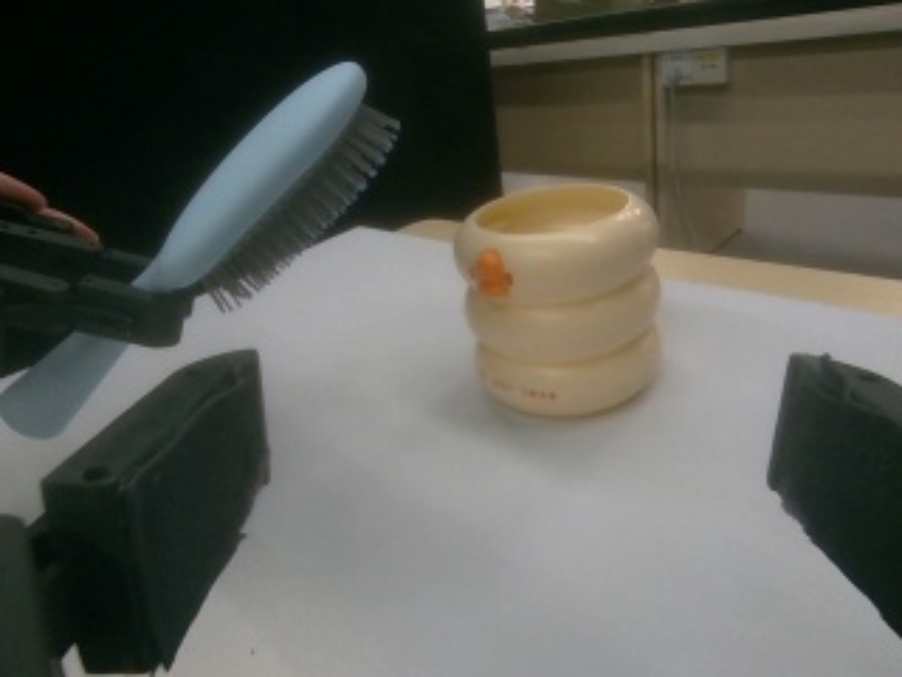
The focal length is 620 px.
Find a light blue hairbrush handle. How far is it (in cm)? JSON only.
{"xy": [277, 153], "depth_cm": 22.5}
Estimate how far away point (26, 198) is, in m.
0.272
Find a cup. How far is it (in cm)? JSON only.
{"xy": [556, 246], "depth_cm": 27.7}
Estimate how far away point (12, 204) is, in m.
0.268
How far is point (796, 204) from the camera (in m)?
2.082
